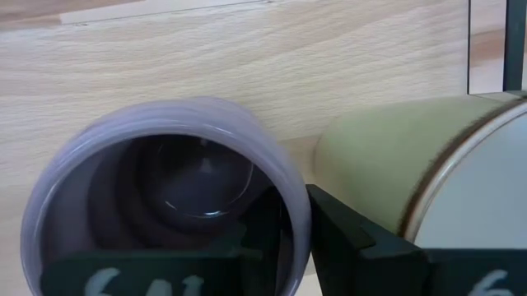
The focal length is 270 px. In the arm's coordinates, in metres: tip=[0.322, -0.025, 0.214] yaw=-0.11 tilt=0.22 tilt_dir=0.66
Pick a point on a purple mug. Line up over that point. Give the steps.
Purple mug: at (165, 206)
Spot straight below the gripper: (290, 197)
Error right in the picture: about -0.061 m
Error up in the picture: about -0.021 m
Picture right, in the arm's axes = (cos(yaw), sin(yaw)) = (cos(-0.11), sin(-0.11)) = (0.994, -0.110)
Picture up, in the arm's axes = (-sin(yaw), cos(yaw)) = (0.110, 0.994)
Move = error right * picture right + error up * picture up = -0.061 * (0.994, -0.110) + (-0.021) * (0.110, 0.994) = (-0.063, -0.014) m
Target = tip + move = (0.322, -0.025) + (-0.063, -0.014) = (0.259, -0.039) m
Length of the move = sqrt((-0.063)^2 + (-0.014)^2) = 0.065 m
Already lined up (within 0.02 m)? 0.065 >= 0.02, so no
